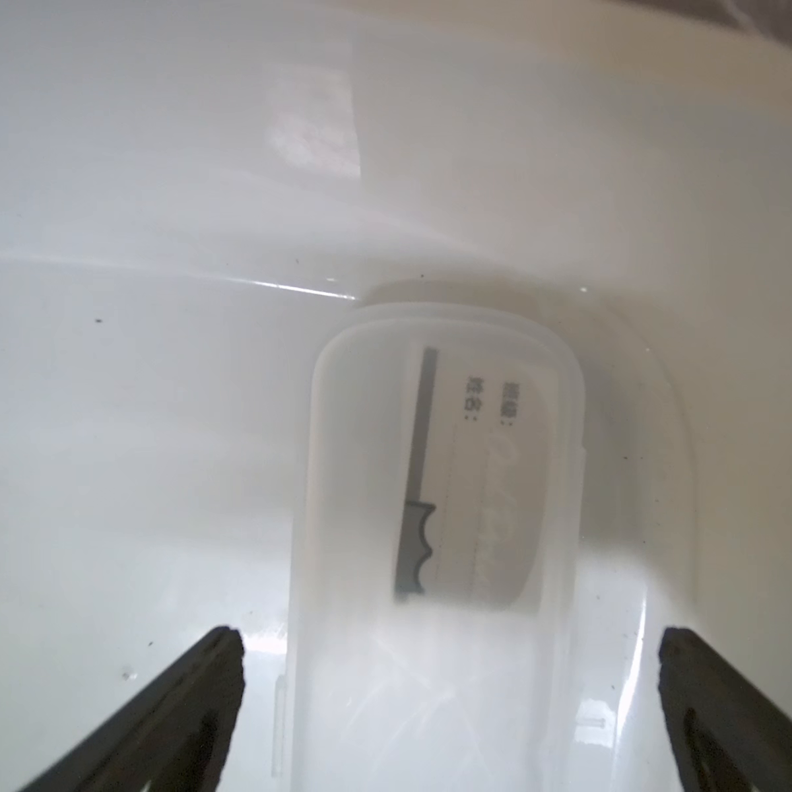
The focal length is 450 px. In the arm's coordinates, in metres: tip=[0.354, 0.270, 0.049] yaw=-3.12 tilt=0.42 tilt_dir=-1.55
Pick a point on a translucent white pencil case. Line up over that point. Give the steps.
Translucent white pencil case: at (435, 548)
Where the gripper would land: (438, 593)
Offset right in the picture ~ -0.002 m
Offset up in the picture ~ 0.011 m
Picture right, in the arm's axes = (cos(yaw), sin(yaw)) = (cos(-3.12), sin(-3.12)) = (-1.000, -0.022)
Picture up, in the arm's axes = (-sin(yaw), cos(yaw)) = (0.022, -1.000)
Move = offset right * picture right + offset up * picture up = -0.002 * (-1.000, -0.022) + 0.011 * (0.022, -1.000) = (0.002, -0.011) m
Goal = tip + move = (0.354, 0.270) + (0.002, -0.011) = (0.356, 0.259) m
Distance to move = sqrt(0.002**2 + (-0.011)**2) = 0.011 m
Lined up to begin with (within 0.02 m)? 0.011 < 0.02, so yes
